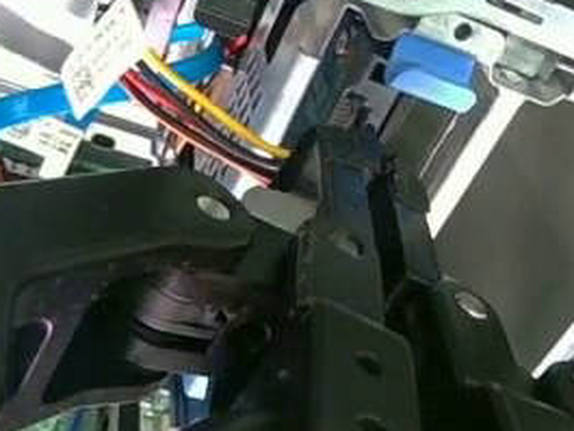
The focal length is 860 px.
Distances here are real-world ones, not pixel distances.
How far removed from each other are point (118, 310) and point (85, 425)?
288 mm

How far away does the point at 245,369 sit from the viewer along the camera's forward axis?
114mm

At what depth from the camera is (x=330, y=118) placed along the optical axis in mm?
172

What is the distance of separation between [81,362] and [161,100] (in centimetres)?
7.2

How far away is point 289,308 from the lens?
107mm

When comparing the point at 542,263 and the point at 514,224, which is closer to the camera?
the point at 542,263

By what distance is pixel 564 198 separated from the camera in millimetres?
229

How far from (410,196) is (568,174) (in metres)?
0.101

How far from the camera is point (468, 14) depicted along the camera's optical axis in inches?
5.62

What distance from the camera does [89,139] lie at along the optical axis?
0.333m

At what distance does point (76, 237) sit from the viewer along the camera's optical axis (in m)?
0.093

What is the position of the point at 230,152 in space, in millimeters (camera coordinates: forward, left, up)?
(168, 11, 12)

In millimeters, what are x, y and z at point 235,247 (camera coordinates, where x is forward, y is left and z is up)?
(111, 7, -4)

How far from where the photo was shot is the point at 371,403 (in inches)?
3.34

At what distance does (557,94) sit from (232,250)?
8.7 cm

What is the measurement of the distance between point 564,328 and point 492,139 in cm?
5.0

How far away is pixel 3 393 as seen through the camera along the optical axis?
0.071 m

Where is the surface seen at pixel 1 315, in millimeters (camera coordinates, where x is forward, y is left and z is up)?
(77, 26, -9)

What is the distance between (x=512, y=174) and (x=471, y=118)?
102 millimetres
